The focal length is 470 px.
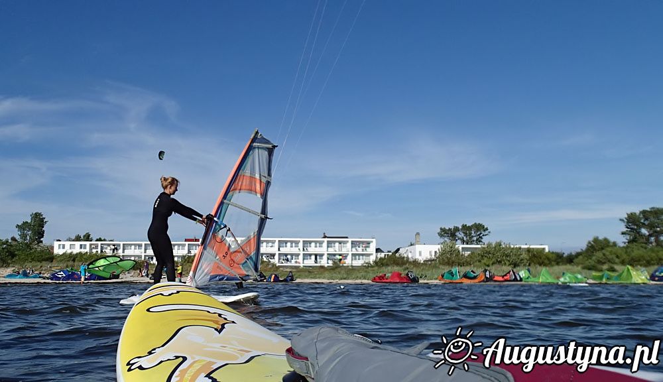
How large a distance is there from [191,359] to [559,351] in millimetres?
1722

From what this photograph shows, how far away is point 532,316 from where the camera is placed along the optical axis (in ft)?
22.1

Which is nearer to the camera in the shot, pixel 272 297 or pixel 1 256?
pixel 272 297

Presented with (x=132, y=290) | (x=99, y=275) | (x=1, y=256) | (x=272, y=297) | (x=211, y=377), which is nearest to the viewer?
(x=211, y=377)

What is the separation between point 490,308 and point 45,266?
107 feet

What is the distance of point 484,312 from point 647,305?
3919 mm

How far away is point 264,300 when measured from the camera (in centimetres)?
886

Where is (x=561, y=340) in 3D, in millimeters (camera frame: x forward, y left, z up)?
(4441, -2176, -1412)

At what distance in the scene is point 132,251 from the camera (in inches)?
2660

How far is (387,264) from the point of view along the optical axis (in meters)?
36.9

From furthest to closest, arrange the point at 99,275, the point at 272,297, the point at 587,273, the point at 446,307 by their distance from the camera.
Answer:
the point at 587,273 > the point at 99,275 > the point at 272,297 > the point at 446,307

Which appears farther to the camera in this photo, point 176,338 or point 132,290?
point 132,290

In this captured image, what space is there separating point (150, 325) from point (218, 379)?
113cm

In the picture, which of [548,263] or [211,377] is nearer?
[211,377]

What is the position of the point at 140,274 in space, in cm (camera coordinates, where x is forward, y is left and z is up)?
(2812, 1144, -502)

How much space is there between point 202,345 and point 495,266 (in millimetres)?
33208

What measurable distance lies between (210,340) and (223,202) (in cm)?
657

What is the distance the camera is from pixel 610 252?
32.8 metres

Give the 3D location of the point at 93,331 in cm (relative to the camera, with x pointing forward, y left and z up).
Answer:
(482, 244, -145)

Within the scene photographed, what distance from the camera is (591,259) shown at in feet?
108

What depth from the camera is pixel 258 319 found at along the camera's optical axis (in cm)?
566

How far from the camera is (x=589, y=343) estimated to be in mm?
4258

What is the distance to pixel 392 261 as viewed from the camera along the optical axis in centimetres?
3725
